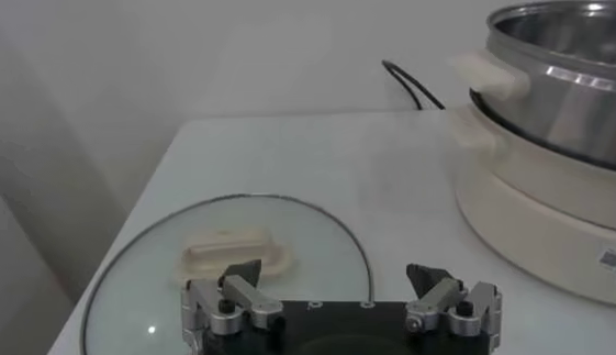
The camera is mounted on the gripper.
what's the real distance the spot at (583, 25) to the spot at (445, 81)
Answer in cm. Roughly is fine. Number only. 26
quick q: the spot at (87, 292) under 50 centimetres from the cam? yep
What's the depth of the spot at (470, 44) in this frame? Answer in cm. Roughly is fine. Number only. 63
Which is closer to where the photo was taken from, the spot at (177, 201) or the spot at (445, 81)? spot at (177, 201)
